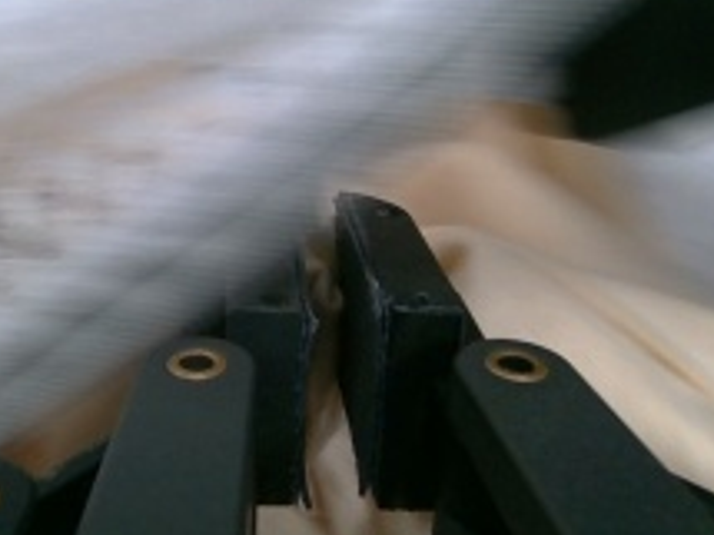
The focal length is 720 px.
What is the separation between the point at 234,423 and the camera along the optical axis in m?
0.068

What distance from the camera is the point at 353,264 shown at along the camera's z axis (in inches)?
3.71

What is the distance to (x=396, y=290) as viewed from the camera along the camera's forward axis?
8.7 centimetres

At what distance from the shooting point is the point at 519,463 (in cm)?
6.7

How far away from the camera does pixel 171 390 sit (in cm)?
7.1

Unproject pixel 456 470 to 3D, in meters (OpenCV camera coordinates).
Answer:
(0.010, 0.022, 0.081)

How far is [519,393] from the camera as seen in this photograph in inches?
3.02

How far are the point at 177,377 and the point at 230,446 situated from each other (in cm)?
1.2

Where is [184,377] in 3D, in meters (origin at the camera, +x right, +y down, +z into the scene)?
(-0.018, 0.011, 0.074)

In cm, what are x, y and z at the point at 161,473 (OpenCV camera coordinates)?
(-1.7, 1.8, 6.1)

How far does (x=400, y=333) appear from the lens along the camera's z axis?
86 mm

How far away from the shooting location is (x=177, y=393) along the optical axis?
71mm

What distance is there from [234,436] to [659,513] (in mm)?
35

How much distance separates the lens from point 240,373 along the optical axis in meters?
0.075
